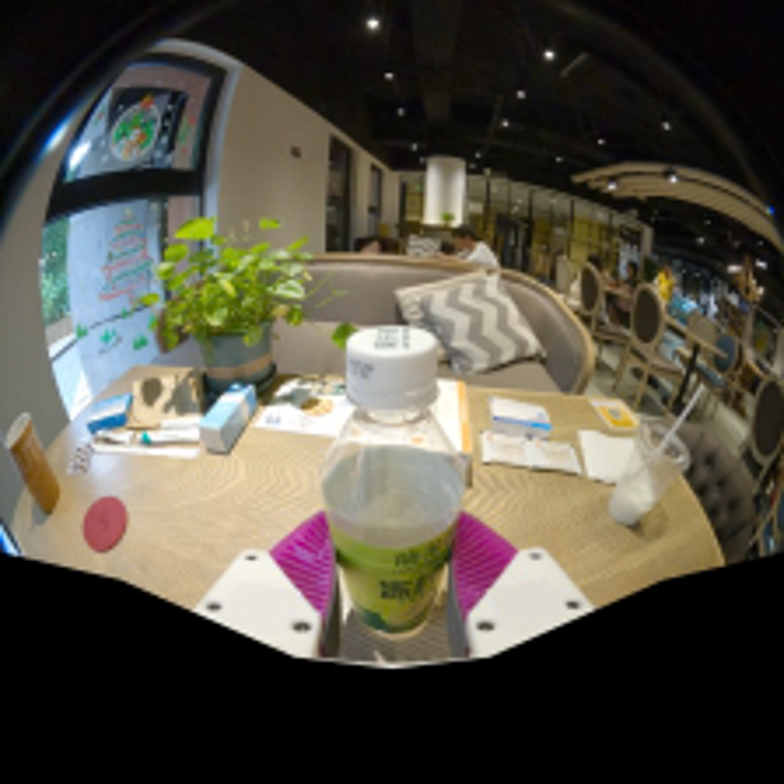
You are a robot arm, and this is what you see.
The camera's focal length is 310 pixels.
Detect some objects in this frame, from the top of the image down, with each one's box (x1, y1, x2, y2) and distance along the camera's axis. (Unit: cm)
- green potted plant: [154, 217, 326, 392]; 36.1 cm
- gray chevron pillow: [406, 234, 441, 259]; 357.1 cm
- gray sofa: [273, 256, 595, 392]; 139.2 cm
- wooden chair: [578, 262, 630, 357]; 219.6 cm
- gray chevron pillow: [420, 276, 546, 374]; 112.5 cm
- wooden chair: [612, 284, 682, 410]; 160.4 cm
- blue and white box: [200, 385, 259, 455]; 33.6 cm
- blue and white box: [490, 396, 553, 438]; 42.0 cm
- white tissue packet: [483, 430, 581, 476]; 38.9 cm
- white paper napkin: [578, 430, 634, 483]; 37.3 cm

